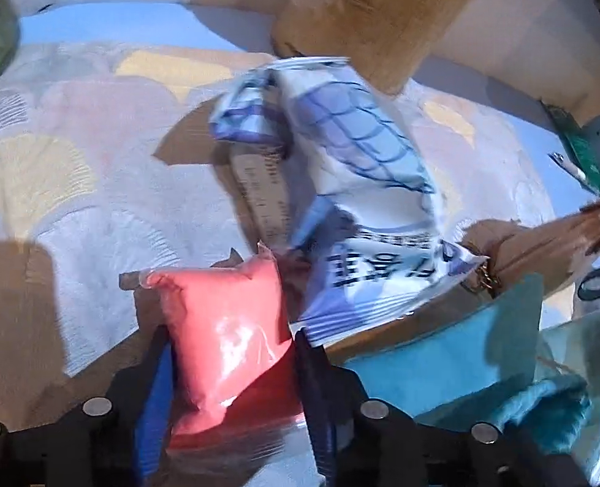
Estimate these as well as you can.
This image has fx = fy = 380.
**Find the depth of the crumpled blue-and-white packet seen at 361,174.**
4.7 inches

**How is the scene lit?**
It is lit by strong, bright light that casts hard, dark shadows.

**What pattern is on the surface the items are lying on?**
It has a pattern of overlapping fan or scallop shapes in pale, muted colours.

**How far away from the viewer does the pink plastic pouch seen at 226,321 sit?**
4.1 inches

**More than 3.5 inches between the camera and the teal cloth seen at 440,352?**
yes

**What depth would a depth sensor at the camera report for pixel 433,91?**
10.3 inches

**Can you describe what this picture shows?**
A gripper's dark fingers are at a shiny pinkish-red packet on a patterned surface, with a crumpled blue-and-white packet, some teal fabric and other items around it.

